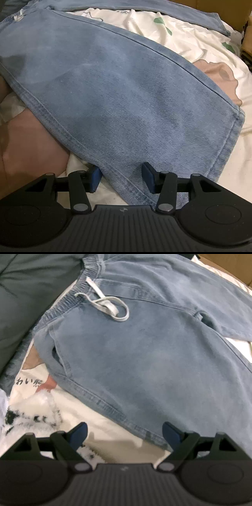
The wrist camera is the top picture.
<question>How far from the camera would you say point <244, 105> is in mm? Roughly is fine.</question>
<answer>194 millimetres.</answer>
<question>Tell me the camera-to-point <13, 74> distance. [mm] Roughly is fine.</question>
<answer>201 millimetres.</answer>
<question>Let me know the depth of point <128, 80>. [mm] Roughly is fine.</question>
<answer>197 millimetres.</answer>
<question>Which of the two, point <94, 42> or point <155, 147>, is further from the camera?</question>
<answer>Point <94, 42>.</answer>
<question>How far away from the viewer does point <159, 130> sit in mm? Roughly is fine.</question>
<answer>169 millimetres.</answer>
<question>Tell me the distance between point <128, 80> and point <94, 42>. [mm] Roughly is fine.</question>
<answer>118 millimetres.</answer>
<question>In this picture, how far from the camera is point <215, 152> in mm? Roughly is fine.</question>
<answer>159 millimetres.</answer>
